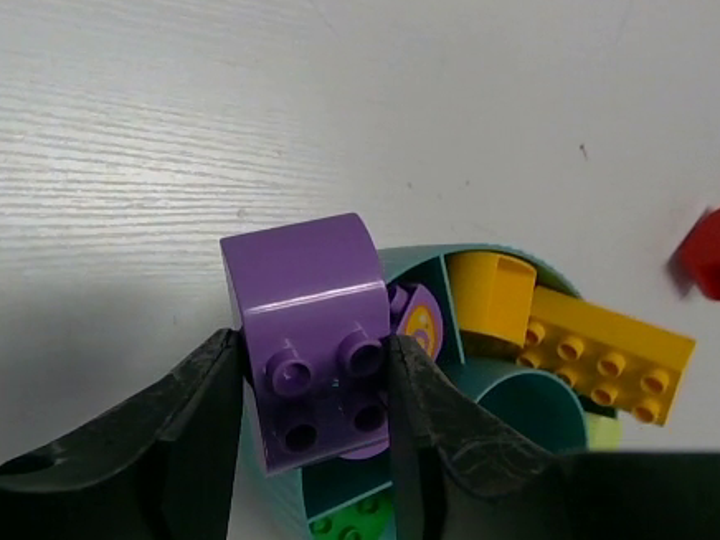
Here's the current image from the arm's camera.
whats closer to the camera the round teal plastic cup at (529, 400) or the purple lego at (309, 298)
The purple lego
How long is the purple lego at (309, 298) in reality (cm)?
5.2 centimeters
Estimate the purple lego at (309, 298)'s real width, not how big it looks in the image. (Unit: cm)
3.0 centimeters
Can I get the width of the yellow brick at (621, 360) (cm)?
3.4 centimeters
